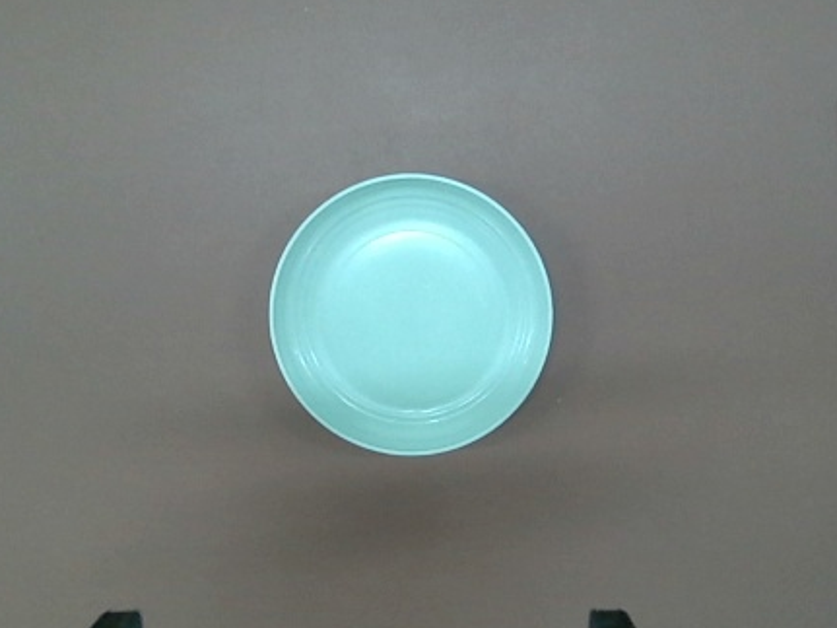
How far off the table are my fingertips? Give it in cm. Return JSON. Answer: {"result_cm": 39.1}
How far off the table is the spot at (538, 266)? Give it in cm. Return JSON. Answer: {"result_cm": 2.5}
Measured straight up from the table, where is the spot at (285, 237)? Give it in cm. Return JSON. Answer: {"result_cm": 0.0}
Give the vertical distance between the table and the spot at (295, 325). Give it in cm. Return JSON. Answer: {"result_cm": 1.5}
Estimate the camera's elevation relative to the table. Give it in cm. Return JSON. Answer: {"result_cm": 54.4}
